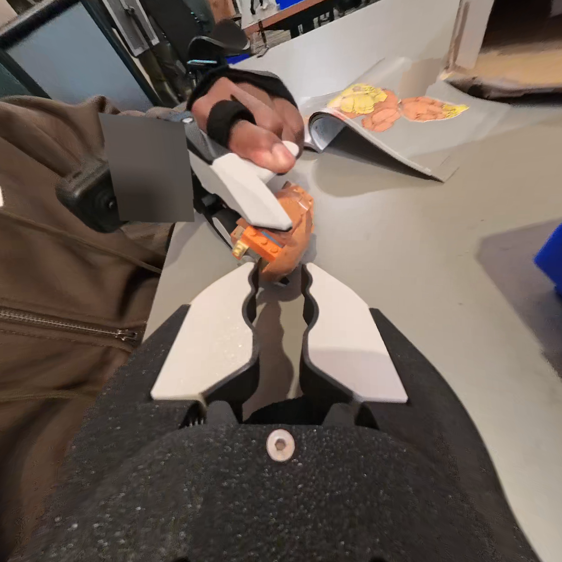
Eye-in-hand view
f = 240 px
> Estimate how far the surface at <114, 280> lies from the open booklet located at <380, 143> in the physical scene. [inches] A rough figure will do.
12 inches
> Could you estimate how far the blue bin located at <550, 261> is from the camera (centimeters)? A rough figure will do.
12 centimeters
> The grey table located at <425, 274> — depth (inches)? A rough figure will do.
7 inches
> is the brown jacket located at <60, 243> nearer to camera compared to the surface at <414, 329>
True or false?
False
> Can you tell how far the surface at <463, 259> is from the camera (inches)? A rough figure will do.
7 inches
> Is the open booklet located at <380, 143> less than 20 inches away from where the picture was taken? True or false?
True
